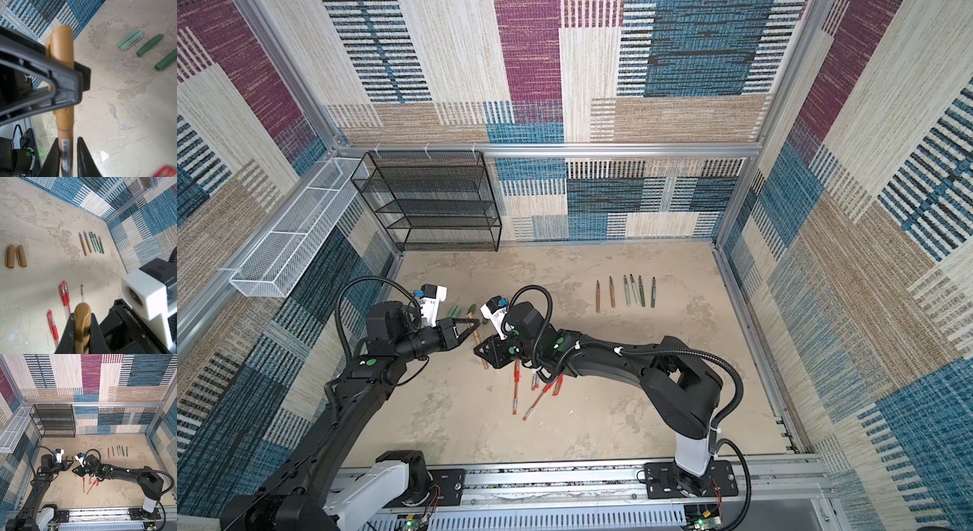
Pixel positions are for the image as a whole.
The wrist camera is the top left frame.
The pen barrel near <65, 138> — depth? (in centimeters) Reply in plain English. From where the picture was taken, the pen barrel near <65, 138> is about 8.2 centimeters away.
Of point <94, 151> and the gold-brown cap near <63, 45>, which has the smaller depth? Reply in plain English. Comparing point <94, 151> and the gold-brown cap near <63, 45>, the smaller distance from the camera belongs to the gold-brown cap near <63, 45>.
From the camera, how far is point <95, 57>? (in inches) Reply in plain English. Point <95, 57> lies at roughly 13.5 inches from the camera.
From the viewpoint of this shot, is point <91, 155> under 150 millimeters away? nope
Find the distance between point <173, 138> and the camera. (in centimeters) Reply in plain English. The estimated depth of point <173, 138> from the camera is 19.3 centimeters.
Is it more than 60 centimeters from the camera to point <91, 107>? nope
